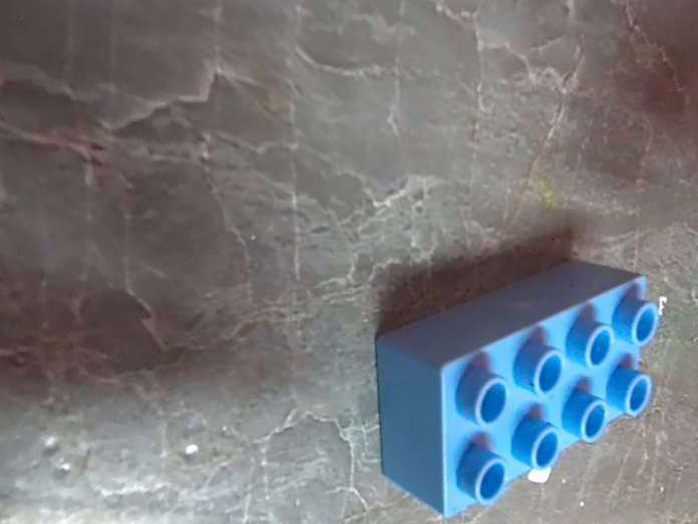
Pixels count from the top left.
Along the camera's viewing axis, point [32, 402] is 96 millimeters out.
Between point [253, 89] and point [657, 34], the greater distance from the camera belongs to point [657, 34].
For point [536, 322] versus point [119, 56], closer to the camera is point [119, 56].
Point [427, 68] lies at roughly 133 millimeters from the camera.
In this image, the depth of point [441, 98] is roughly 137 millimeters.
A string stretched from point [32, 402] to point [427, 68] would measure 89 millimeters.
The distance separating point [657, 34] and point [253, 89] is roughly 114 millimeters.
The 3D distance between point [441, 98] and point [536, 322] comes to 45 millimeters.
